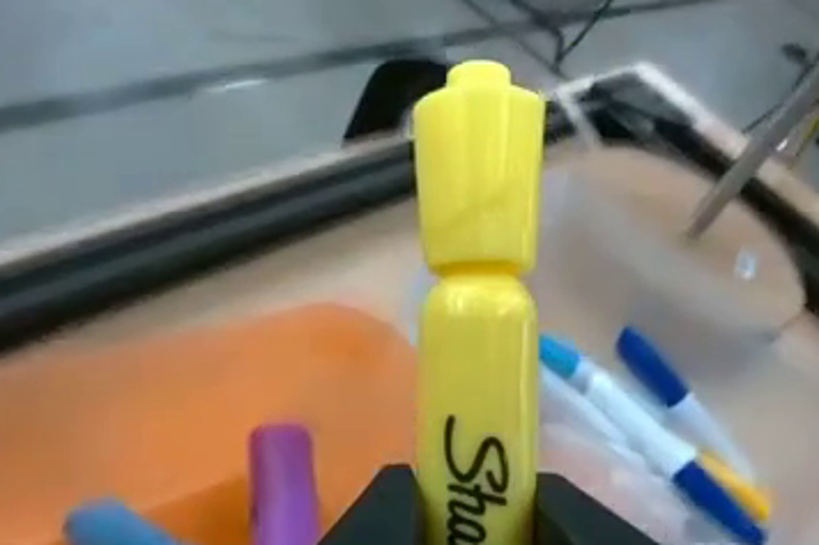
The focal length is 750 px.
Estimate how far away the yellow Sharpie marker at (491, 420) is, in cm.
9.4
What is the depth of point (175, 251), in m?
0.26
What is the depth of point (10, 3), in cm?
171.2
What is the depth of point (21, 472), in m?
0.18
